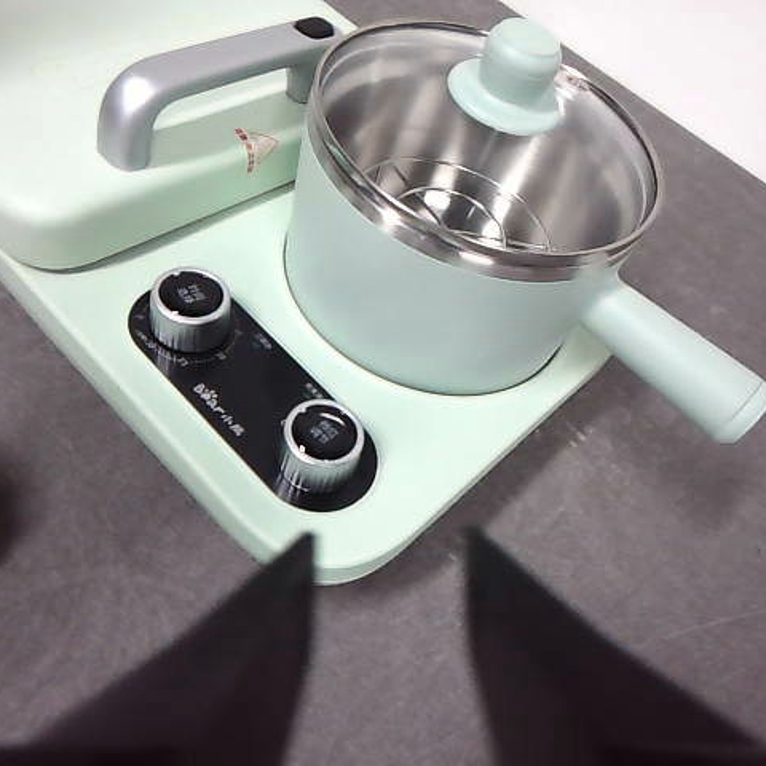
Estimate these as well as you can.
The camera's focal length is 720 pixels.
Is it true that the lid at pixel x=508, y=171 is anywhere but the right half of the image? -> no
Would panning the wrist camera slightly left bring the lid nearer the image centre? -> no
